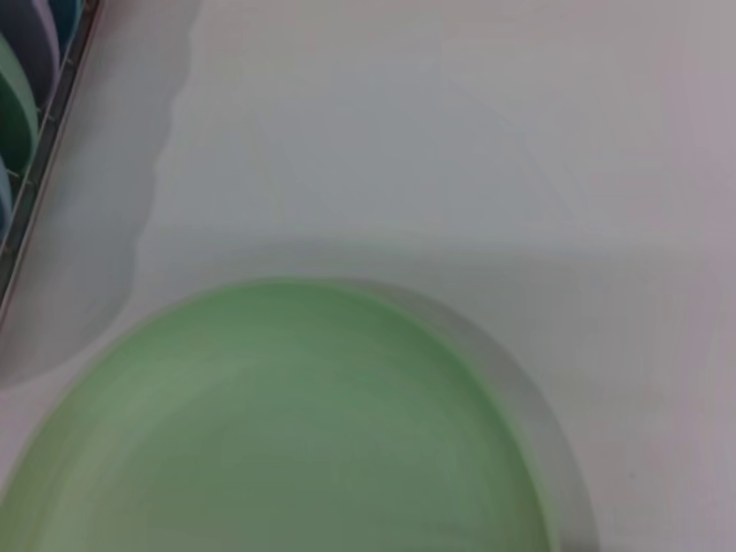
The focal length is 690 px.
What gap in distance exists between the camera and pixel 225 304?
0.853ft

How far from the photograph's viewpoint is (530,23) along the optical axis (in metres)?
0.28

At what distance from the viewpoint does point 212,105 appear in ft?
1.07

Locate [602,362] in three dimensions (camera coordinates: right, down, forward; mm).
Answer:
(70, 26, 217)

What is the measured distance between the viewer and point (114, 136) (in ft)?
1.13

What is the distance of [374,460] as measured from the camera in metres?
0.23

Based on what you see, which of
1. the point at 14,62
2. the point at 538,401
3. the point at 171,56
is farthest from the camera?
the point at 171,56

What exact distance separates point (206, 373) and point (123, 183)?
0.12 metres

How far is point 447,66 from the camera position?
28.6 cm

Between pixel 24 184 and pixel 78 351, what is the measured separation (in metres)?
0.10

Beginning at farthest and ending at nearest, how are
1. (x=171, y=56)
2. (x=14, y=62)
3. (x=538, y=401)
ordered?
1. (x=171, y=56)
2. (x=14, y=62)
3. (x=538, y=401)

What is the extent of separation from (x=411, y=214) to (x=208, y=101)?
5.01 inches

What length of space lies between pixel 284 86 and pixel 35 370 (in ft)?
0.54

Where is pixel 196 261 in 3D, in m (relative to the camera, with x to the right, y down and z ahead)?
(-0.076, -0.007, 0.294)

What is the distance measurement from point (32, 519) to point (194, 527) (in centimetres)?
6.5

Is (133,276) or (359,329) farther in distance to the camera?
(133,276)

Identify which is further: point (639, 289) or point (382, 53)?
point (382, 53)

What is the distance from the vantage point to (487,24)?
0.29m

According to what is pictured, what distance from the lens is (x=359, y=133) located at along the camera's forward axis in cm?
28.9

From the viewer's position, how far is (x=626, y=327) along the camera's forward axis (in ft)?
0.72

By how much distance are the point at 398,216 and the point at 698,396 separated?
0.12 meters

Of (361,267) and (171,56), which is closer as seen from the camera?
(361,267)

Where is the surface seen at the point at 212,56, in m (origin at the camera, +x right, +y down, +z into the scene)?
(-0.080, -0.107, 0.341)
